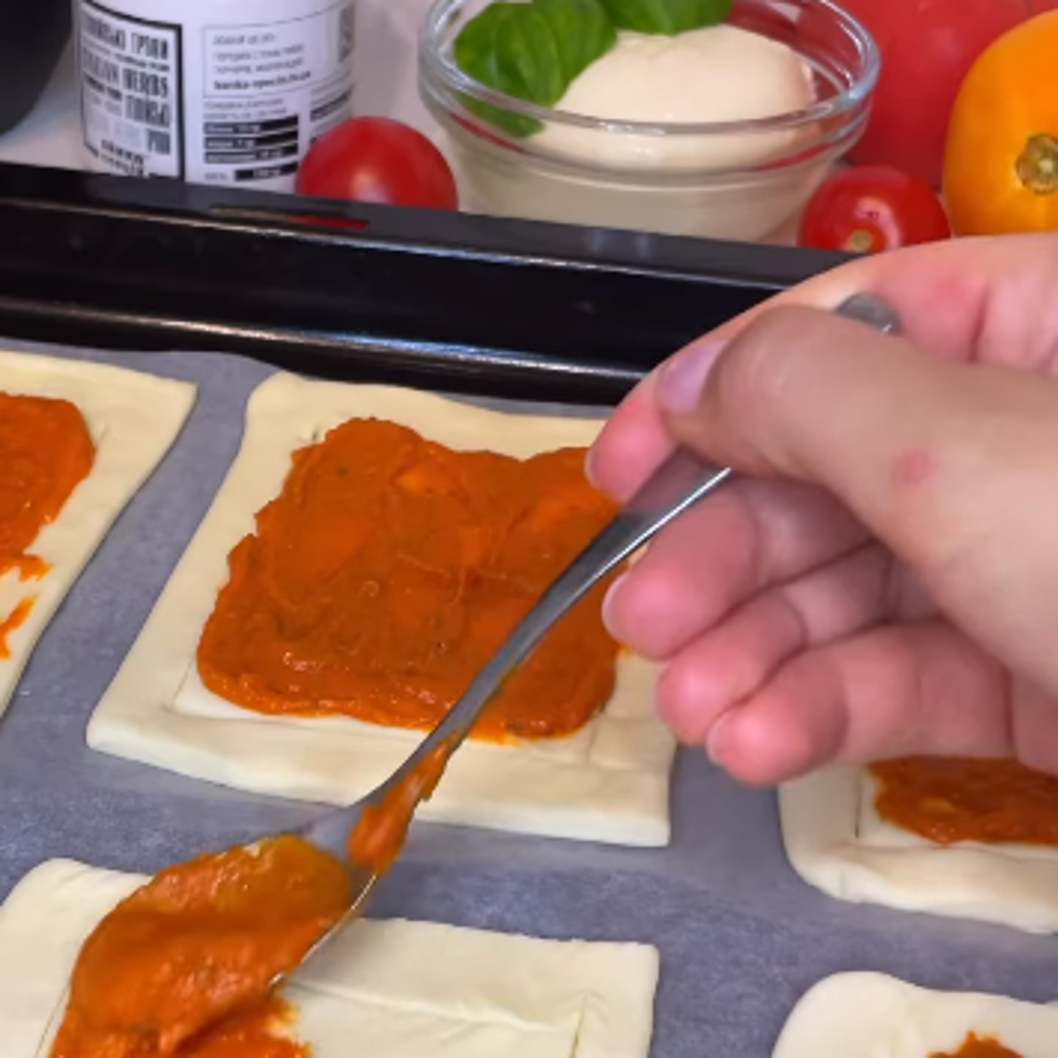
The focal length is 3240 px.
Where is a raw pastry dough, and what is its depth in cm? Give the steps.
Pixel: (365, 752)
Edges: (180, 561), (669, 812)
Span in the image = sqrt((669 - 180)^2 + (812 - 561)^2) = 550 px
Real span: about 9.6 cm
Distance from the camera = focal length * real span / span in the image = 3240 * 9.6 / 550 = 56.6 cm
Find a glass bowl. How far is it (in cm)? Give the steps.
Pixel: (660, 153)
Edges: (451, 147), (868, 111)
Span in the image = sqrt((868 - 451)^2 + (147 - 111)^2) = 419 px
Real span: about 8.6 cm
Distance from the camera = focal length * real span / span in the image = 3240 * 8.6 / 419 = 66.5 cm
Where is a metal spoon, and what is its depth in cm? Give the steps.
Pixel: (517, 648)
Edges: (314, 952), (856, 296)
Span in the image = sqrt((856 - 314)^2 + (952 - 296)^2) = 851 px
Real span: about 13.9 cm
Distance from the camera = focal length * real span / span in the image = 3240 * 13.9 / 851 = 52.9 cm
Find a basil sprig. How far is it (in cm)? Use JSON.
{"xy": [576, 7], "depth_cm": 66.6}
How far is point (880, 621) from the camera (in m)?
0.542
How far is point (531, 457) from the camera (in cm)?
62.1
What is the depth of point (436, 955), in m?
0.535
